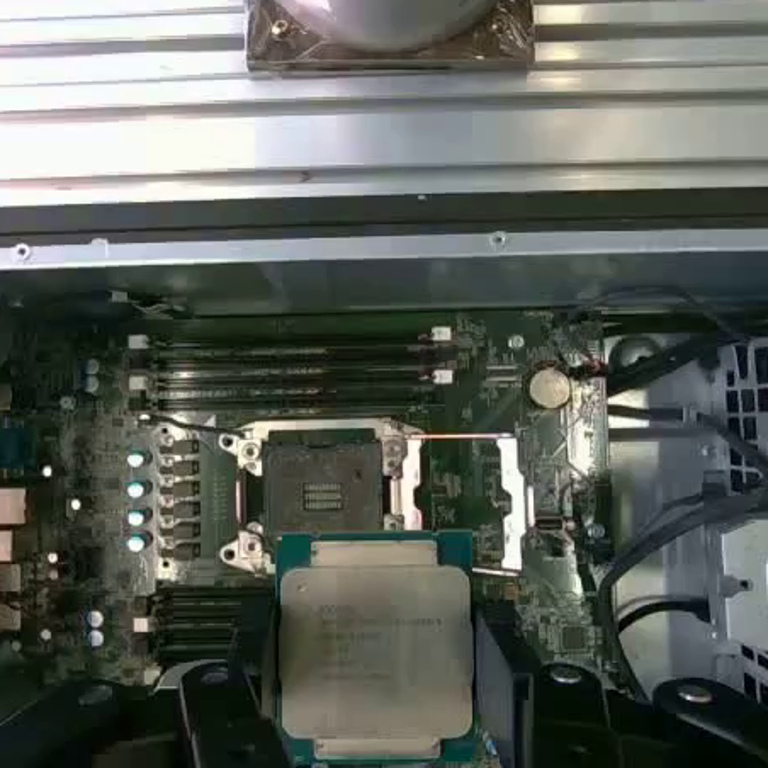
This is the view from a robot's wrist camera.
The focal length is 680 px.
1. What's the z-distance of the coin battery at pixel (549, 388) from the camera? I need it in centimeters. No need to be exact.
33cm
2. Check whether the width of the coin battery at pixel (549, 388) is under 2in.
yes
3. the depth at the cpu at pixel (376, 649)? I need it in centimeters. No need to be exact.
15cm
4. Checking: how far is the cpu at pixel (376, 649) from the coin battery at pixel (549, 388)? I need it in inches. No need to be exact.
8in
